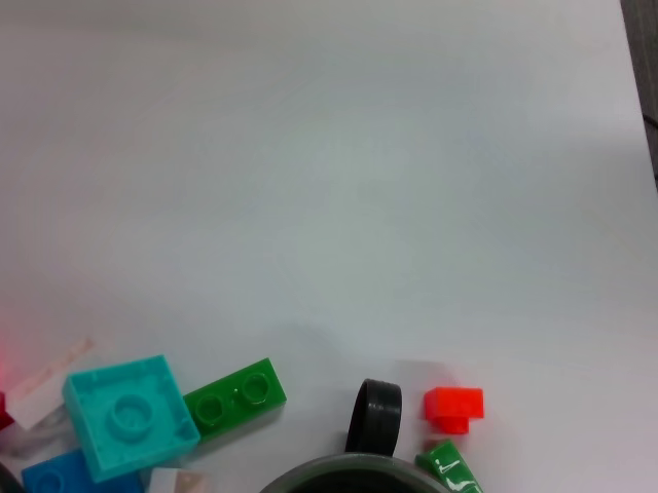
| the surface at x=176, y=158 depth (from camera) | 243 mm |
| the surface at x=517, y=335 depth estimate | 232 mm |
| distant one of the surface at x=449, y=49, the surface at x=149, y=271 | the surface at x=449, y=49 |
